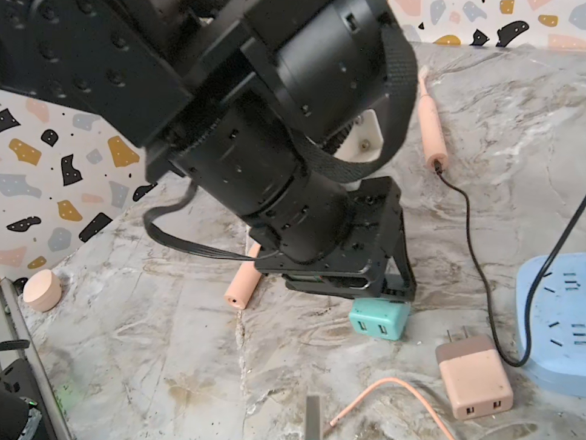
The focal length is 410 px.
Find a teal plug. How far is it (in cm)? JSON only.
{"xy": [378, 317], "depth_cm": 31.2}
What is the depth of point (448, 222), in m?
0.410
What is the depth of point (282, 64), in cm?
17.1
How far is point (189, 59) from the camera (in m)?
0.167
